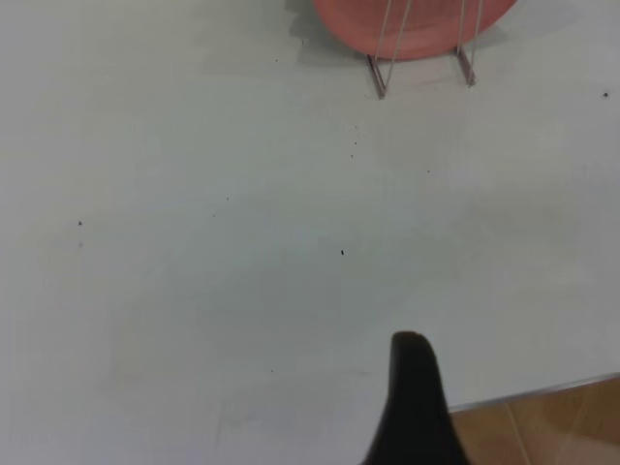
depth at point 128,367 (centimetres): 39
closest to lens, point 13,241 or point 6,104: point 13,241
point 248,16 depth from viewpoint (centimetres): 56
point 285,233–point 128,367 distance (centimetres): 14
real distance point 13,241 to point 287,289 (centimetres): 21
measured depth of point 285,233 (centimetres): 44
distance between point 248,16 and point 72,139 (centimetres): 20
